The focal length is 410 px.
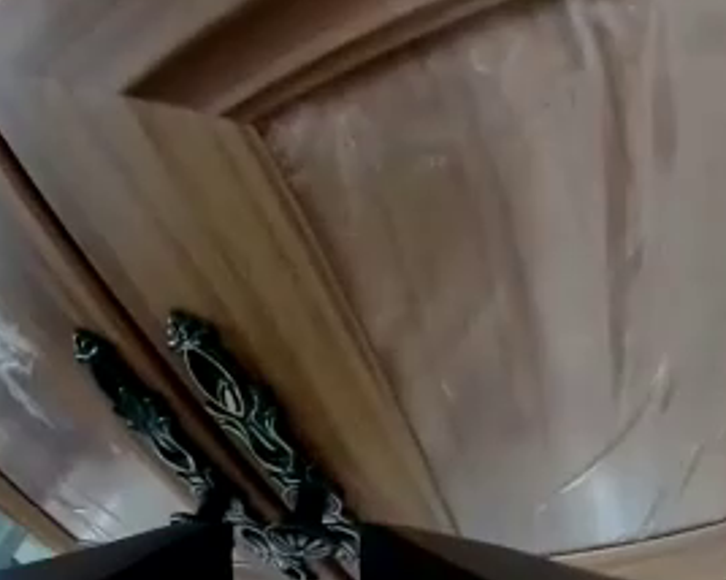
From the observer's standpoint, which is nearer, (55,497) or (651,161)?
(651,161)

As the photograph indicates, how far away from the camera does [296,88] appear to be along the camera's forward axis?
66 mm

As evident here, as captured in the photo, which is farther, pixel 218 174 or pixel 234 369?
pixel 234 369

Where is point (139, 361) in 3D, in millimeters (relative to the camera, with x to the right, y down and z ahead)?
(-60, 19, 98)

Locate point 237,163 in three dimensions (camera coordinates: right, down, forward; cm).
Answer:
(-2.2, -2.3, 7.1)

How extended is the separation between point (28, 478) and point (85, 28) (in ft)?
0.82

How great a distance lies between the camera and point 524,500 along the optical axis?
4.82 inches

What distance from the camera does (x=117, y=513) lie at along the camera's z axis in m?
0.17

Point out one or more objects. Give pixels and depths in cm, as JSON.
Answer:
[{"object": "cabinet door", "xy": [654, 180], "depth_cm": 6.9}, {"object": "dark ornate handle", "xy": [242, 429], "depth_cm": 10.6}]

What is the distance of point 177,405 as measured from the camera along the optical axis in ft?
0.34

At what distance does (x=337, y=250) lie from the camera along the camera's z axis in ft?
0.27

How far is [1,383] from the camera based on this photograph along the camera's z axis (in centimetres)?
12.5

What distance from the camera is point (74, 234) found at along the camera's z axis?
0.264 ft

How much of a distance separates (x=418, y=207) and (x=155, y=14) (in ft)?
0.19

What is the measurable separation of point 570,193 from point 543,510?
0.11 meters

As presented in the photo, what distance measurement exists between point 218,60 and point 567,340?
3.55 inches

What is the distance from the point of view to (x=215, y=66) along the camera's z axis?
0.06 meters

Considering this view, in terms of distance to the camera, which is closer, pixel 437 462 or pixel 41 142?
pixel 41 142
